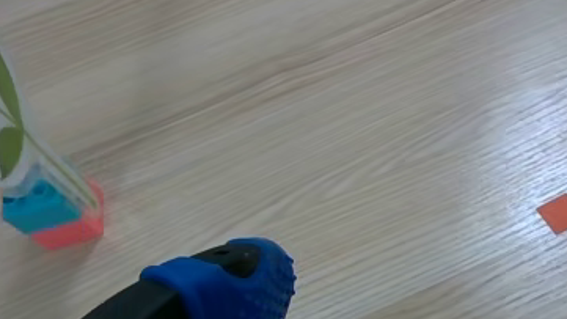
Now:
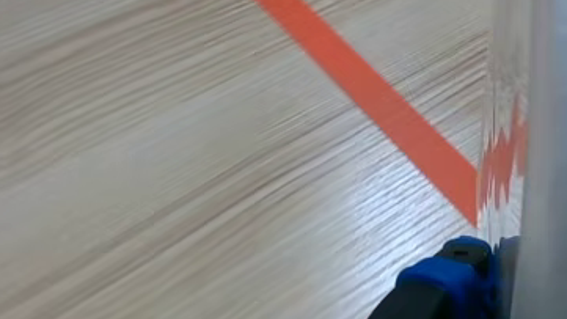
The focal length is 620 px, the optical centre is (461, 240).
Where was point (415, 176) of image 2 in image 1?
out of view
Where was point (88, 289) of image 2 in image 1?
[372, 34]
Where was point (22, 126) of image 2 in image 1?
out of view
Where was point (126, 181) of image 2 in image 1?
out of view
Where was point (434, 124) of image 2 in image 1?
out of view
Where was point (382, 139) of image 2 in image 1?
out of view
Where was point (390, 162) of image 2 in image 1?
out of view
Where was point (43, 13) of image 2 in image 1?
out of view
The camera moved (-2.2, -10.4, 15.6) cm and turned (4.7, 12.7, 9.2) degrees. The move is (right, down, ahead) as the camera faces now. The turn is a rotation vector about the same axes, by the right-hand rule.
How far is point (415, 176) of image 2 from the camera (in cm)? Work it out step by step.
Match in image 1: out of view, so can't triangulate
Depth: about 26.8 cm
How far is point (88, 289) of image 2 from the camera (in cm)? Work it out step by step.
Match in image 1: (372, 34)
Lens distortion: small
With the camera's turn undone = (372, 34) rotated by (-4.7, -12.7, -9.2) degrees = (199, 107)
Shift in y = 107 - 289 = -182 px
Pixels from centre = 107 - 240 = -133 px
Depth = (focal length * move down - pixels from centre * move ahead) / shift = (620 * (-10.4) - (-133) * 15.6) / (-182) = (-6448 - (-2074.8)) / (-182) = -4373.2 / (-182) = 24.0 cm
